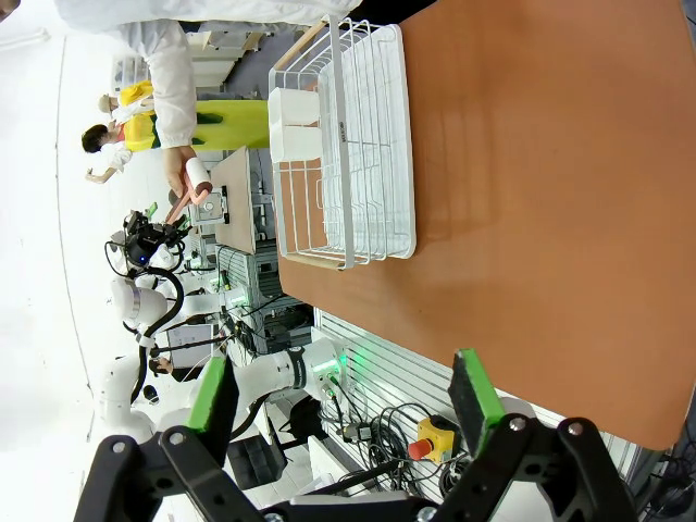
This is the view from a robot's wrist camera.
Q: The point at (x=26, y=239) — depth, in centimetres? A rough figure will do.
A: 297
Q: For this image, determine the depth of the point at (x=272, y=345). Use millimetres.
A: 2389
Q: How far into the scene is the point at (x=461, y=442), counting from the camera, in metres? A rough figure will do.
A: 0.74
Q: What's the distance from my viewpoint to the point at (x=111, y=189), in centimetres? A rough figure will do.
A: 341
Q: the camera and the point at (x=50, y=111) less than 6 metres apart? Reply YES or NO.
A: YES
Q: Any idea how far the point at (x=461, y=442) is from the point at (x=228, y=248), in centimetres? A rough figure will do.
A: 209
